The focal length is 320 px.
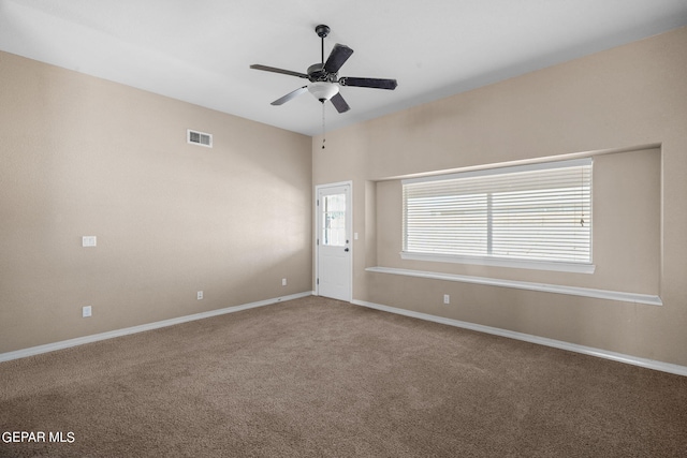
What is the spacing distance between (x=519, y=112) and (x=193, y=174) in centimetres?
453

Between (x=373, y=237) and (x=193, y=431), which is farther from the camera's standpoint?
(x=373, y=237)

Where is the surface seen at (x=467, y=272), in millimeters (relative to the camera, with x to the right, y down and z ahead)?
(1814, 644, 4723)

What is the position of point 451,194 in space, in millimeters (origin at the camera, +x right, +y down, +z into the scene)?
(1654, -527, 4949)

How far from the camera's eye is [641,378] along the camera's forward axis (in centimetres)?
294

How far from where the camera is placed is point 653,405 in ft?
8.16

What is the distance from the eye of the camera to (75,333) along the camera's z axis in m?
3.81

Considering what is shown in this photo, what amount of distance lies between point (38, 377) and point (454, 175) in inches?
209

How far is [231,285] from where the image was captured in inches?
208

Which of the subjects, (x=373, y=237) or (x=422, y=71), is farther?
(x=373, y=237)

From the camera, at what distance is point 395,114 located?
5.21m

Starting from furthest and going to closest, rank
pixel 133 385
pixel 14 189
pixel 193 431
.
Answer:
pixel 14 189 → pixel 133 385 → pixel 193 431

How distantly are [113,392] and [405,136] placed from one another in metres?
4.68

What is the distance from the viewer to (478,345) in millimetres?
3756

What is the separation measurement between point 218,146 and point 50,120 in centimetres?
199

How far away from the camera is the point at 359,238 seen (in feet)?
18.8

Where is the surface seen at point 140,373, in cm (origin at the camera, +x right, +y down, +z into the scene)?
(-193, 138, 306)

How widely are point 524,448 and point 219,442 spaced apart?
194cm

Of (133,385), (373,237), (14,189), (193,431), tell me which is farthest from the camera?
(373,237)

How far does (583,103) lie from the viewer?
11.5ft

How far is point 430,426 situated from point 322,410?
0.80 meters

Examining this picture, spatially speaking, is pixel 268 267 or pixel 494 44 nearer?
pixel 494 44

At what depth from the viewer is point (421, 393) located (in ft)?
8.89
